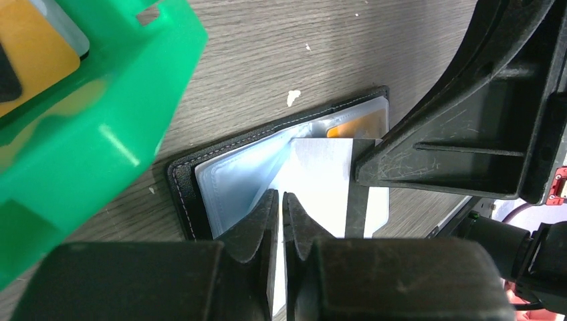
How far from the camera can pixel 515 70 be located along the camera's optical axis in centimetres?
13.1

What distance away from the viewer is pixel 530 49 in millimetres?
129

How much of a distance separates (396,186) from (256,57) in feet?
0.332

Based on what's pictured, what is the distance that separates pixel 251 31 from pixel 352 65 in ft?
0.242

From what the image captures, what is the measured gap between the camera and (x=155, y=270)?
32 millimetres

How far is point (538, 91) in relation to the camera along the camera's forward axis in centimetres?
12.9

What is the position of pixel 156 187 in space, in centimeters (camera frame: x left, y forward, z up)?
(5.2, 11.9, -1.0)

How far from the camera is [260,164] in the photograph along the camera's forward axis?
0.473ft

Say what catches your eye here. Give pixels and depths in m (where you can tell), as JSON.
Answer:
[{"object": "orange-yellow card", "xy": [33, 50], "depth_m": 0.067}, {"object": "green tray", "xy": [114, 127]}, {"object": "thin pale leaf", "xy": [279, 167], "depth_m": 0.152}]

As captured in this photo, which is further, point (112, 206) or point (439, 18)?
point (439, 18)

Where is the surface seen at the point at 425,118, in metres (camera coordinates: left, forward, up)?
(-0.072, 0.146, 0.022)

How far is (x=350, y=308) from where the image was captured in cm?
3.0

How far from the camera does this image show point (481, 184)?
15.3 centimetres

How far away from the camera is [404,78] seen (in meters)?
0.219

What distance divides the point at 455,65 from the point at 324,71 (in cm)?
7.1

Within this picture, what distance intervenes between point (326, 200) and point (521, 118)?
104 millimetres

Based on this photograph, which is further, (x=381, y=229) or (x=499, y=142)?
(x=381, y=229)

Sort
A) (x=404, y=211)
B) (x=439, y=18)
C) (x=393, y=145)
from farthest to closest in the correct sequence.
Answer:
(x=404, y=211), (x=439, y=18), (x=393, y=145)
